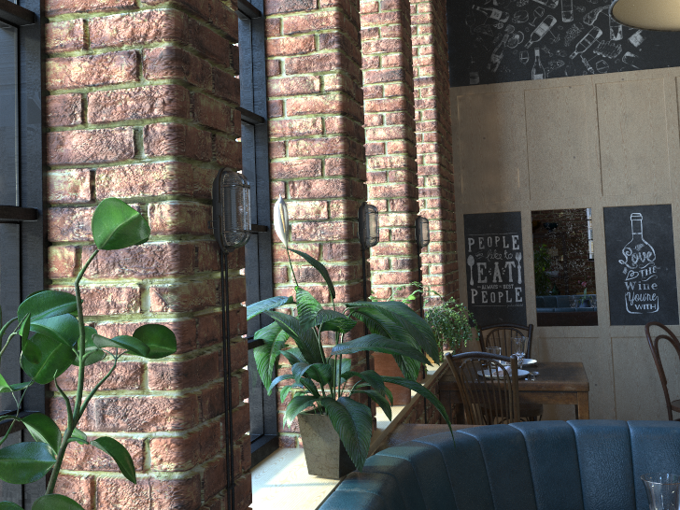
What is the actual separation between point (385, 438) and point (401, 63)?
5.70 feet

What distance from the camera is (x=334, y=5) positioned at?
8.28ft

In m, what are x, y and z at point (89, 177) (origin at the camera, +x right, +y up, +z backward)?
(-0.43, 0.13, -1.38)

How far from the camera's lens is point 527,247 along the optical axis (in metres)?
5.54

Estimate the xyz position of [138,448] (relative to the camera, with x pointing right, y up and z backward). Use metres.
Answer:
(-0.33, -0.32, -1.36)

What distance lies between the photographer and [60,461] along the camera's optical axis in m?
1.00

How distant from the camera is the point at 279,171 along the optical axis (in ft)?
8.44

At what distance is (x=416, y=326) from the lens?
6.79 feet

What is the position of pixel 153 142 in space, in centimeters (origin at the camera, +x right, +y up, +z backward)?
(-31, 19, -135)

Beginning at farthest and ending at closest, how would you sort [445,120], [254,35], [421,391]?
[445,120], [254,35], [421,391]

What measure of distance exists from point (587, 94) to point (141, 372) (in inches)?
185

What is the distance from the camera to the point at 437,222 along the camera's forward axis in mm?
4892

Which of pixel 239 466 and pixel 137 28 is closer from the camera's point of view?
pixel 137 28

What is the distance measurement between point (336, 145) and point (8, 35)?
1287 millimetres

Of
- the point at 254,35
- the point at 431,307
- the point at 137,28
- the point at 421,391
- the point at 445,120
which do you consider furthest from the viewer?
the point at 445,120

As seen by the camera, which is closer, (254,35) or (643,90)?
(254,35)

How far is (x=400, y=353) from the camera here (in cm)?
208

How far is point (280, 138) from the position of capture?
2.58 metres

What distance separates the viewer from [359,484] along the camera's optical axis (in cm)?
214

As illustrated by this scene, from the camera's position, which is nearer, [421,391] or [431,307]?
[421,391]

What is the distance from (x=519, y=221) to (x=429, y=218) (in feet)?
3.09

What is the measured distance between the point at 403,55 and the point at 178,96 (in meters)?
2.57

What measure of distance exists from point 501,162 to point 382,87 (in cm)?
207
